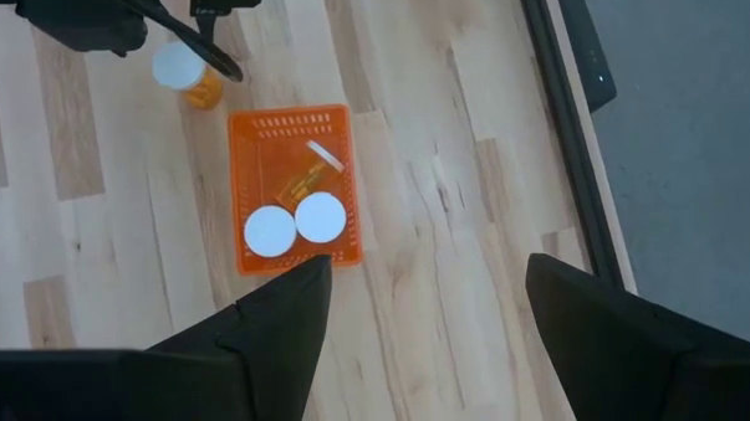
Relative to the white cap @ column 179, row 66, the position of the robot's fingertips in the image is lower.
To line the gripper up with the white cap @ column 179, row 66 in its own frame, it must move 0.041 metres up.
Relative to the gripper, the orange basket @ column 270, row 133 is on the left.
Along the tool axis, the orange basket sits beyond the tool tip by 0.316 metres.
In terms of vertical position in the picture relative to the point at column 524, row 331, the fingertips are further up.
